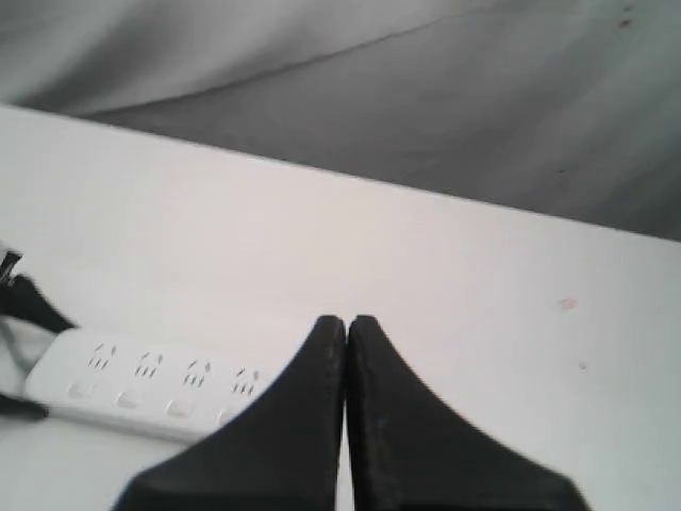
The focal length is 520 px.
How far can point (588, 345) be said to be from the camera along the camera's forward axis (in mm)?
502

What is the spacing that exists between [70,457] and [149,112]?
712 mm

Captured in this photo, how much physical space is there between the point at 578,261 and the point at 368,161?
45.4 cm

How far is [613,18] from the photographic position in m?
0.687

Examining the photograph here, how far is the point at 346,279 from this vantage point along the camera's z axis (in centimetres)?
55.5

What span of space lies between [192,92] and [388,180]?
385 mm

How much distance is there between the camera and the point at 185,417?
414 millimetres

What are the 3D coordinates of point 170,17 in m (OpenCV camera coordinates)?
(-0.267, -0.339, 0.837)

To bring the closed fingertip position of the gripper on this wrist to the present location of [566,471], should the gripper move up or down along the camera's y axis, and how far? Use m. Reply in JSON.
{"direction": "down", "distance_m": 0.156}

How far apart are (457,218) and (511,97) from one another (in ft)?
0.917

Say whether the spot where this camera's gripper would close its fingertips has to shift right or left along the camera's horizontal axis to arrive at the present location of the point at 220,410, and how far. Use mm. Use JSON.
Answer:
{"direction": "left", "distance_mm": 96}

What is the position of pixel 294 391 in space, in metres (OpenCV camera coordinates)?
(-0.007, 0.025, 0.082)

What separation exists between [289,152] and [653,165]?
1.967 ft

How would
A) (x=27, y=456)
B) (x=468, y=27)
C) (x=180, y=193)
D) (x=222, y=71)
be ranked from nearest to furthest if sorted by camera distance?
(x=27, y=456) → (x=180, y=193) → (x=468, y=27) → (x=222, y=71)

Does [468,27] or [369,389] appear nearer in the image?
[369,389]

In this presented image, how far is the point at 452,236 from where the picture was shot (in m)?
0.602

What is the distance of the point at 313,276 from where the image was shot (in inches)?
21.95

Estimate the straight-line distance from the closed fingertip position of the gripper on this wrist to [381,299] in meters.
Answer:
0.420

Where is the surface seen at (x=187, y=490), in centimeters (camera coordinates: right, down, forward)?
(-1.5, 2.5, 5.1)

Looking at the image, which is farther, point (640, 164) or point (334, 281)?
point (640, 164)

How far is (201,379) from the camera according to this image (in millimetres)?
439

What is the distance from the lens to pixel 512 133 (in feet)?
2.739

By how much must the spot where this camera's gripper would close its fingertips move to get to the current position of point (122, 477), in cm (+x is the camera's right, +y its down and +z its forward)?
(-16.9, 15.6, 28.9)

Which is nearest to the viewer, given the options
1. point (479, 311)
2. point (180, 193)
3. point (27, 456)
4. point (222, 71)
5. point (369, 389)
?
point (369, 389)

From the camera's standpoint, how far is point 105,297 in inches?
20.92

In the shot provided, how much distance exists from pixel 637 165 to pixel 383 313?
1.765 ft
